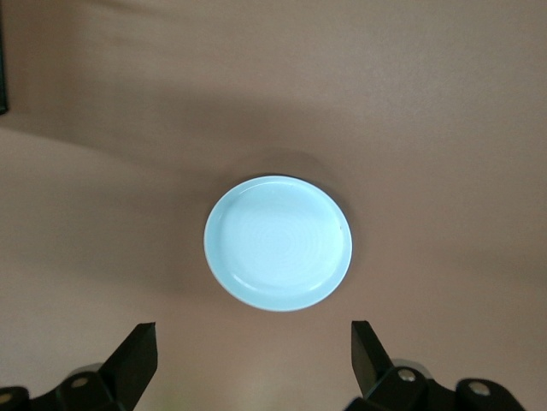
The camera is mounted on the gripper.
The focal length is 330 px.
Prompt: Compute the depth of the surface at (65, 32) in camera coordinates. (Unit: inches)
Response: Its depth is about 14.8 in.

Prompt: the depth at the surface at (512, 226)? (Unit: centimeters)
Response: Maybe 39.1 cm.

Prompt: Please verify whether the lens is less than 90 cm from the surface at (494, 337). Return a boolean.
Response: true

